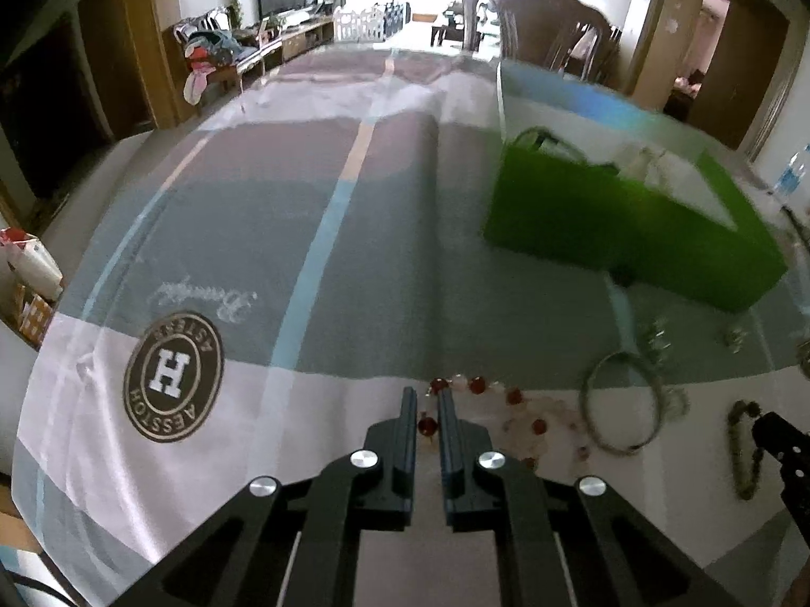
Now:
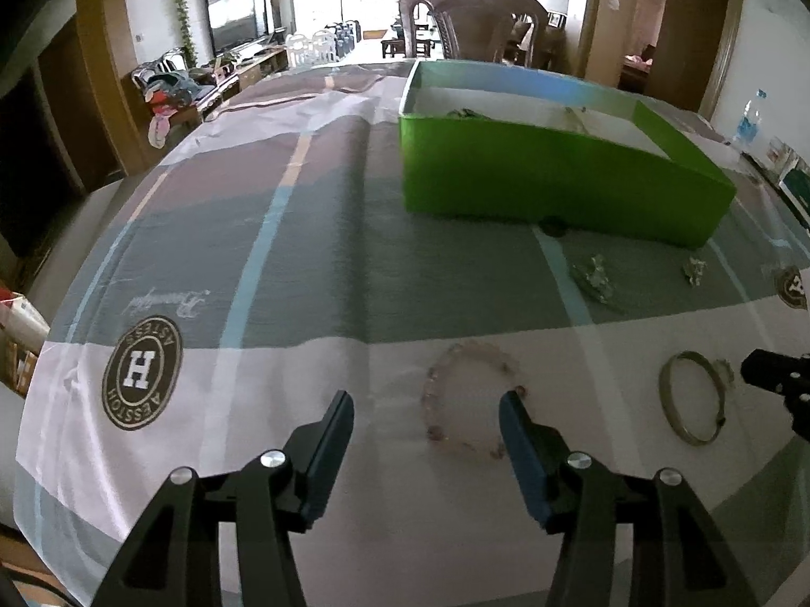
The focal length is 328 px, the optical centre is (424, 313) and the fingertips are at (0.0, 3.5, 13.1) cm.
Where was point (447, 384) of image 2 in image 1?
[519, 438]
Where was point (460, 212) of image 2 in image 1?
[538, 248]
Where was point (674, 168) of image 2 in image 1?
[737, 239]
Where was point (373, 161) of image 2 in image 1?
[444, 168]
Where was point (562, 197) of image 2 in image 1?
[635, 248]
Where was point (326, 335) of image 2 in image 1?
[394, 370]
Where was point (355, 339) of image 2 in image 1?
[426, 379]
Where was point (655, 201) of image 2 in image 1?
[718, 269]
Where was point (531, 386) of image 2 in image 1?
[594, 447]
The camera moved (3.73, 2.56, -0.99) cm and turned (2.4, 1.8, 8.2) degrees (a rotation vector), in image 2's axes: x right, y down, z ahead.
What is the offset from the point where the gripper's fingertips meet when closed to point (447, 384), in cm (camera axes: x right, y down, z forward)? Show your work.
Match in image 1: (519, 438)
Lens distortion: too large to triangulate
Depth ~ 15.4 cm
Right of the camera = (x - centre x) * depth / focal length = (447 - 424) * 15.4 / 328 = 1.1 cm
Down from the camera = (y - centre y) * depth / focal length = (384 - 313) * 15.4 / 328 = 3.3 cm
Offset = (right, down, depth) - fingertips = (1.1, 3.3, 15.4) - (0.0, 3.5, 13.1) = (1.1, -0.2, 2.3) cm
Would closing now pinch that exact spot? no
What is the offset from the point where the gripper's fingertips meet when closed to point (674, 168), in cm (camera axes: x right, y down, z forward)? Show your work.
Match in image 1: (737, 239)
Lens distortion: large, but it has little effect on this depth
Without the rotation = (737, 239) rotated by (-2.4, -1.8, -8.2) degrees = (703, 214)
Shift in y = 214 - 168 = 46 px
Pixels from centre = 214 - 313 = -99 px
Depth = (focal length * move down - pixels from centre * move ahead) / shift = (328 * 2.56 - (-99) * (-0.99)) / 46 = (839.68 - 98.01) / 46 = 741.67 / 46 = 16.1 cm
Right of the camera ~ 17.4 cm
Down from the camera ~ -10.1 cm
Offset = (right, down, depth) - fingertips = (17.4, -10.1, 16.1) - (0.0, 3.5, 13.1) = (17.4, -13.6, 3.0) cm
Would closing now pinch that exact spot? no
